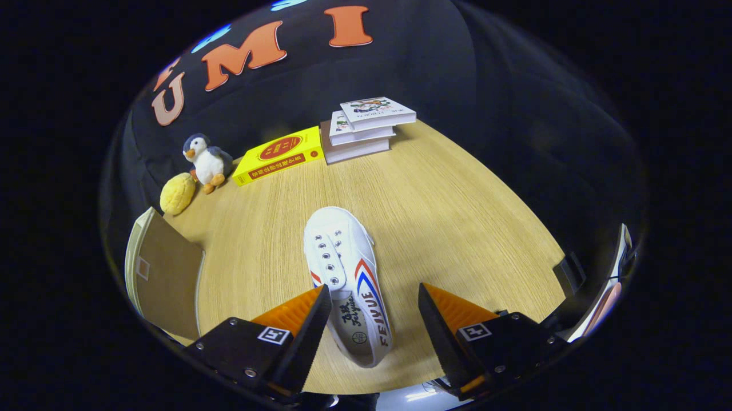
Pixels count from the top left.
### Could you check which is nearer to the camera, the yellow book at (278, 154) or the shoe at (346, 273)? Return JSON.
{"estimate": "shoe"}

### Say which is nearer to the lens: the spot at pixel (325, 91) or the stacked books at (366, 129). Return JSON.
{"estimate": "stacked books at (366, 129)"}

### Estimate the camera's range to the spot at pixel (231, 214). Report lengths in m. No need to be exact. Return JSON.
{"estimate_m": 0.35}

### I'd like the distance from the camera to the spot at pixel (411, 323). Report lengths in m. No need to be exact. Return JSON.
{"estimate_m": 0.18}

### How far into the scene is the spot at pixel (216, 192), counting from the camera, in m? No need to be exact. Return JSON.
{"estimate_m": 0.43}

